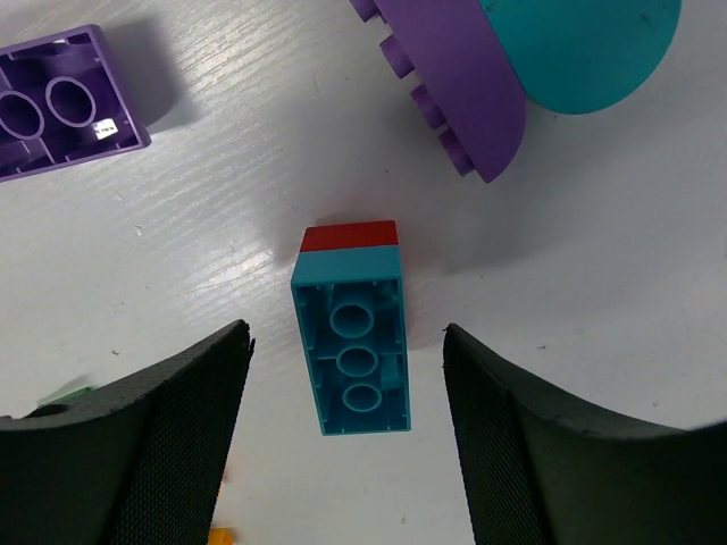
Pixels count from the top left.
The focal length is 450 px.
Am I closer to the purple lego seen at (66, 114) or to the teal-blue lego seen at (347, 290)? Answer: The teal-blue lego.
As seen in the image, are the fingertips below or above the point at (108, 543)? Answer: Above.
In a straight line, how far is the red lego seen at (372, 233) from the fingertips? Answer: Around 0.033 metres.
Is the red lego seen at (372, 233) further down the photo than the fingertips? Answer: No.
